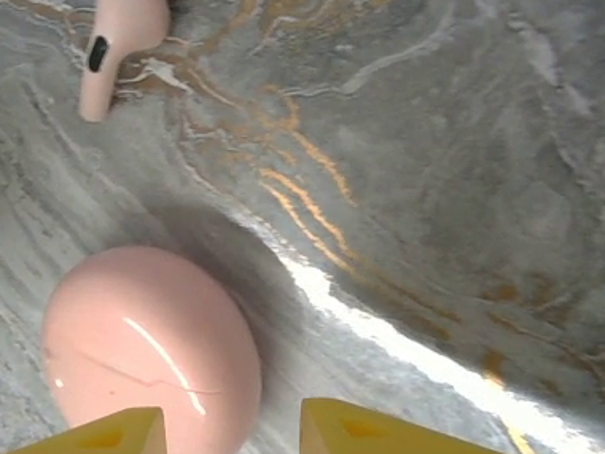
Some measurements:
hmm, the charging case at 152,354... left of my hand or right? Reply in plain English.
That's left.

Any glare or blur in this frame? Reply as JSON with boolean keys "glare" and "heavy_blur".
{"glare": true, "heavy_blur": false}

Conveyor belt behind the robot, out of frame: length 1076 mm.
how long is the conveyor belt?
1076 mm

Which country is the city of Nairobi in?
Kenya

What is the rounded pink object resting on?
It's resting on a grey marbled surface.

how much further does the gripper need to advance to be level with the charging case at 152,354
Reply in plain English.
0.02m from the fingertips.

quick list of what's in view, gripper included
pink earbud, rounded pink case, yellow gripper fingers, marbled surface

